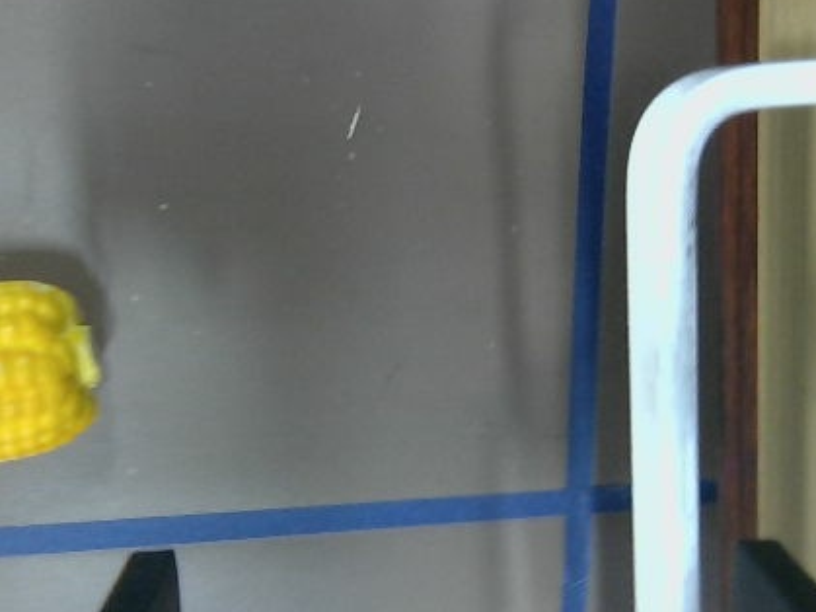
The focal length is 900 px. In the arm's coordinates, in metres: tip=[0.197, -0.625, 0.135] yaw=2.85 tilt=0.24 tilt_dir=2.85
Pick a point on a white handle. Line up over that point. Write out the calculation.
White handle: pixel (680, 119)
Going straight down, the gripper lands at: (316, 369)
Gap right in the picture ≈ 0.038 m
Gap up in the picture ≈ 0.078 m
Picture right, in the arm's axes = (cos(yaw), sin(yaw)) = (cos(2.85), sin(2.85)) = (-0.958, 0.287)
Picture up, in the arm's axes = (-sin(yaw), cos(yaw)) = (-0.287, -0.958)
Move = gap right · picture right + gap up · picture up = 0.038 · (-0.958, 0.287) + 0.078 · (-0.287, -0.958) = (-0.059, -0.064) m
Goal = tip + move = (0.197, -0.625) + (-0.059, -0.064) = (0.138, -0.689) m
Distance to move = √((-0.059)² + (-0.064)²) = 0.087 m
Already lined up (within 0.02 m)? 0.087 ≥ 0.02, so no
